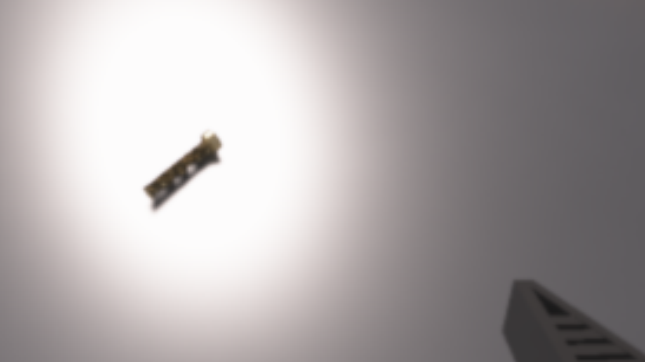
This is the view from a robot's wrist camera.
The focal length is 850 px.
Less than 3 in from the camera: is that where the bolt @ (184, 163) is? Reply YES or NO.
NO
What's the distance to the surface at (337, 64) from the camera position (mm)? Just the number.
224
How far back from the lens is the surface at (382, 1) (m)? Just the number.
0.237
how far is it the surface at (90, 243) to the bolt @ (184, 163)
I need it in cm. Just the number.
2.9
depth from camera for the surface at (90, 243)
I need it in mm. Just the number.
194
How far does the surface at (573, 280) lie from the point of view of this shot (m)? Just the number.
0.185
